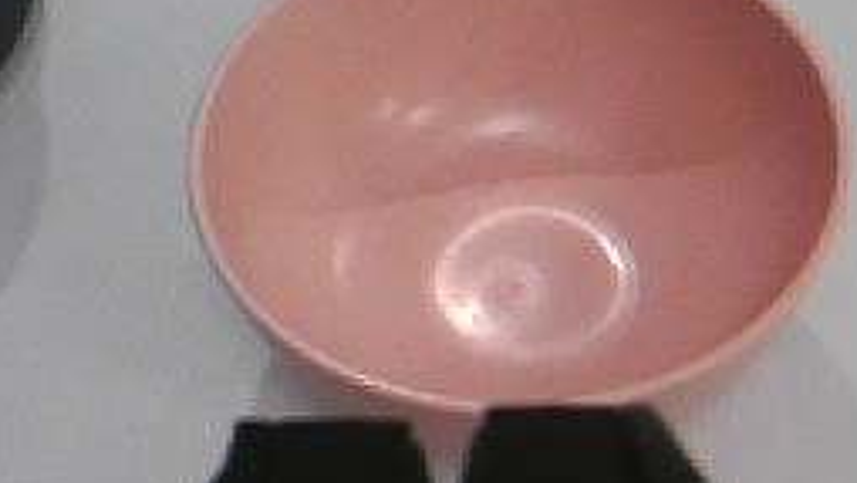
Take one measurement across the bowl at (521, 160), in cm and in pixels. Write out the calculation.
Actual span: about 13.8 cm
Opposite edges: (189, 176), (843, 145)
Span in the image = sqrt((843 - 189)^2 + (176 - 145)^2) = 655 px
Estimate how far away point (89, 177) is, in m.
0.428
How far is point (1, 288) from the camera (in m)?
0.405
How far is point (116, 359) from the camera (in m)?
0.388
